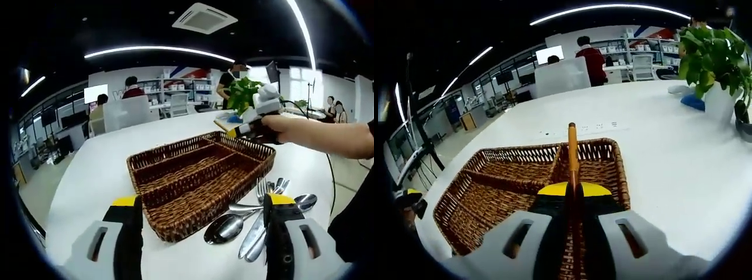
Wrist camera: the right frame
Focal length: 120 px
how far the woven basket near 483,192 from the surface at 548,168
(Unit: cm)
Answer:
16.6 centimetres.
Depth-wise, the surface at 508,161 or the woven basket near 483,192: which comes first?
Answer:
The woven basket near 483,192.
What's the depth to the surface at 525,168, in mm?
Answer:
245 millimetres.
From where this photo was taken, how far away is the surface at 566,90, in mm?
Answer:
965 millimetres.
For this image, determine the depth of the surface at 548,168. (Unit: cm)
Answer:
23.1 centimetres.
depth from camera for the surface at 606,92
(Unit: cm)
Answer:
64.8 centimetres.
